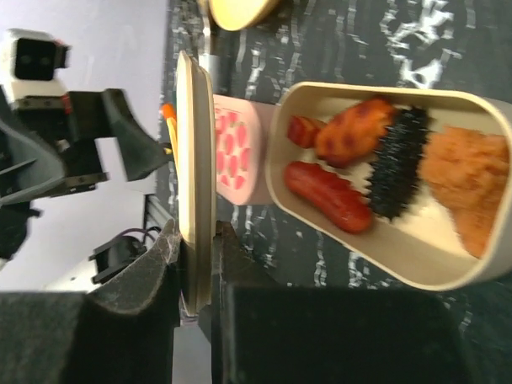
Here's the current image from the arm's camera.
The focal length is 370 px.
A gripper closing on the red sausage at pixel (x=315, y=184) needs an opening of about 2.8 centimetres.
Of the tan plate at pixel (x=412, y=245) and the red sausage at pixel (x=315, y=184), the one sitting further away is the red sausage.
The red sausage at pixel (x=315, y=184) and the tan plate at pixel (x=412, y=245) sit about 8.1 centimetres from each other.
